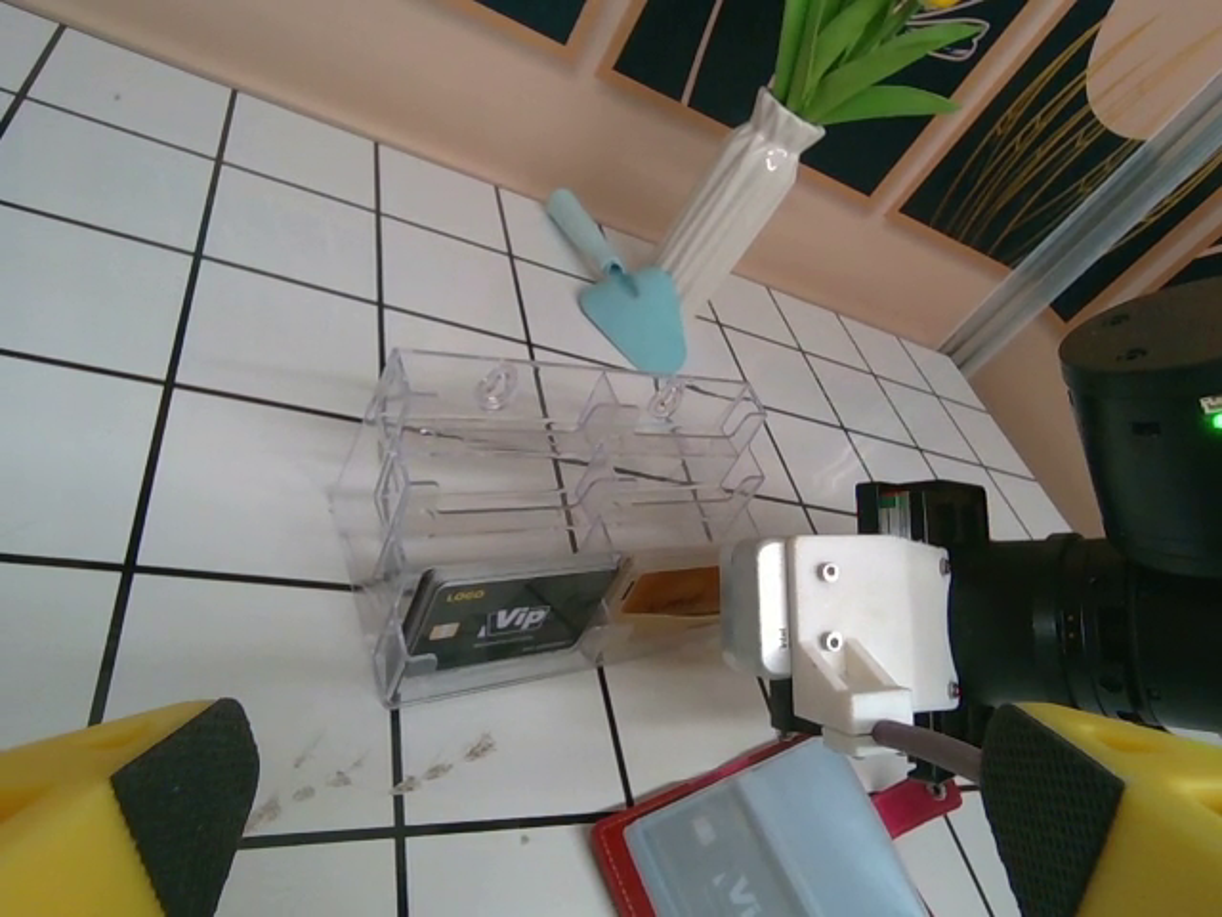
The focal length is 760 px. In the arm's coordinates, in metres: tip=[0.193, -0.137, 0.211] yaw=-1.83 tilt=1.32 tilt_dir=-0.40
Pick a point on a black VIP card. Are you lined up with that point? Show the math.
Black VIP card: at (506, 616)
Going straight down, the gripper lands: below the picture
Error right in the picture ≈ 0.044 m
Error up in the picture ≈ 0.138 m
Picture right, in the arm's axes = (cos(yaw), sin(yaw)) = (cos(-1.83), sin(-1.83)) = (-0.256, -0.967)
Picture up, in the arm's axes = (-sin(yaw), cos(yaw)) = (0.967, -0.256)
Move = error right × picture right + error up × picture up = 0.044 × (-0.256, -0.967) + 0.138 × (0.967, -0.256) = (0.122, -0.078) m
New position = tip + move = (0.193, -0.137) + (0.122, -0.078) = (0.315, -0.215) m
Length of the move = √(0.122² + (-0.078)²) = 0.145 m
Lined up (within 0.02 m)? 0.145 ≥ 0.02, so no
